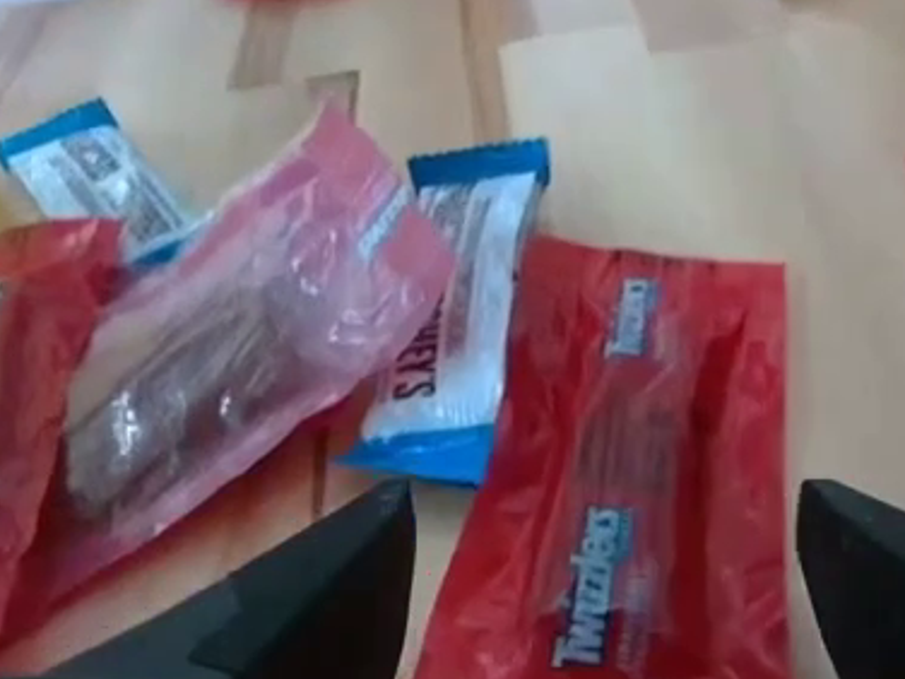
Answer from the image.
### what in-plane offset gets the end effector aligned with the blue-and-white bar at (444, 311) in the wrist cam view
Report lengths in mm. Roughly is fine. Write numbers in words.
left twenty-eight millimetres, up sixteen millimetres

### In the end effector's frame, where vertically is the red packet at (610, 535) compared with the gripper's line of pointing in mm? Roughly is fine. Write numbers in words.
down eleven millimetres

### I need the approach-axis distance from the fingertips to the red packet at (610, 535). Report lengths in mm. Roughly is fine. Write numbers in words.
twelve millimetres

